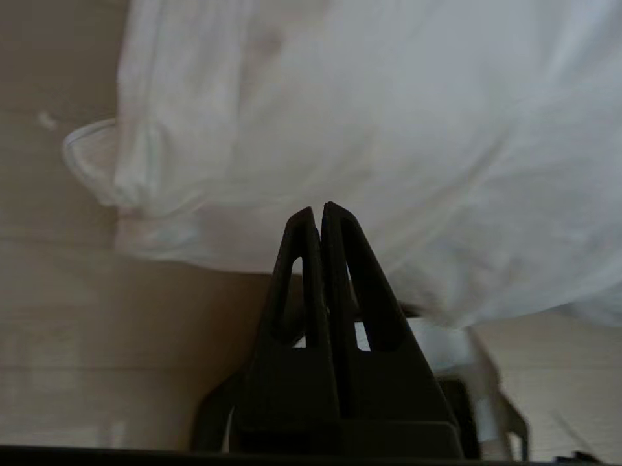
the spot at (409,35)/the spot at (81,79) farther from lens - the spot at (81,79)
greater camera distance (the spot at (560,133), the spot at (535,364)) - the spot at (535,364)
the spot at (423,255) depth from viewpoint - 39.4 cm
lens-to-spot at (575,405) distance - 115.0 cm
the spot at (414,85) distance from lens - 23.5 cm
